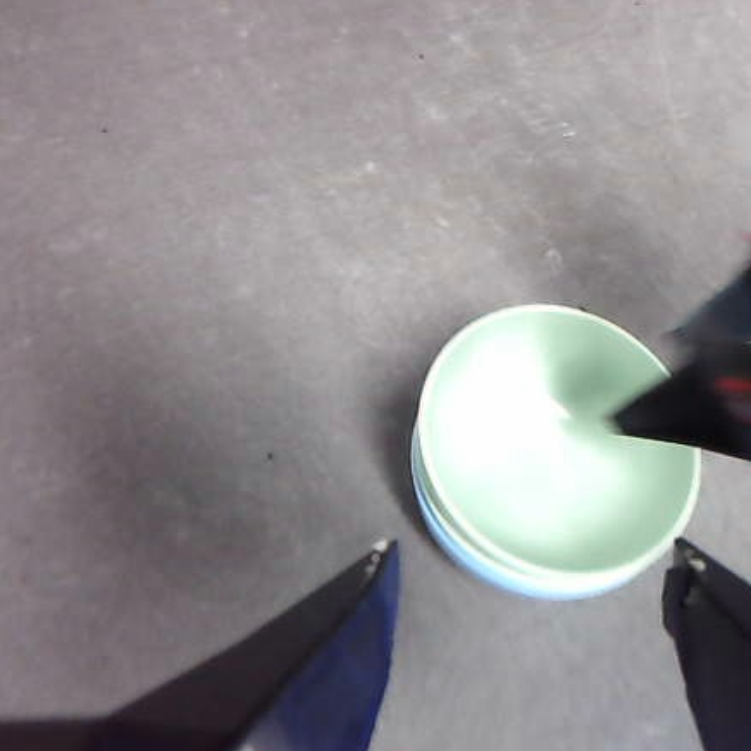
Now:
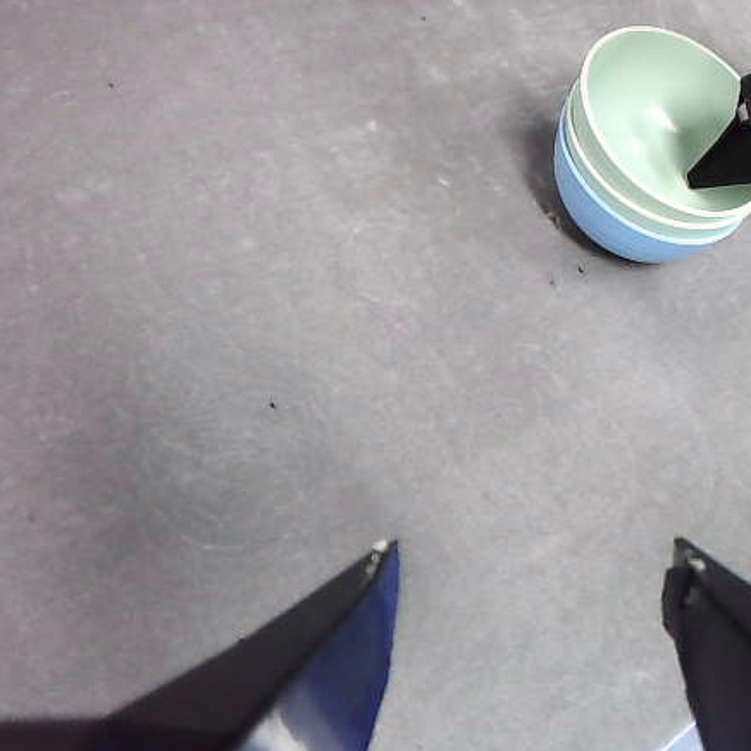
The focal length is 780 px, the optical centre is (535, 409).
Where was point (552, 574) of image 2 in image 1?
[558, 628]
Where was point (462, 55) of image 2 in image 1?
[460, 94]
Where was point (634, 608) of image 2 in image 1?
[644, 662]
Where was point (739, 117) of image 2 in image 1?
moved
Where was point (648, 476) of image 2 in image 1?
hidden
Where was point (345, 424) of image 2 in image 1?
[345, 475]
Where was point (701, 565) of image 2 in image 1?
on the gripper
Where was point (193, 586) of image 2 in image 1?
[189, 650]
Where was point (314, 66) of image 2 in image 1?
[311, 107]
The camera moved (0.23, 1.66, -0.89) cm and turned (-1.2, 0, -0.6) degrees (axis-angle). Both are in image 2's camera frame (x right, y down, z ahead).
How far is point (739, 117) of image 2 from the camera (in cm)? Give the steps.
Same point in image 1: it moved, so can't triangulate
Depth by eye ~ 47.6 cm
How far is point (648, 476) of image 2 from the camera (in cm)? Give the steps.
Same point in image 1: hidden, so can't triangulate
Depth by eye ~ 45.8 cm
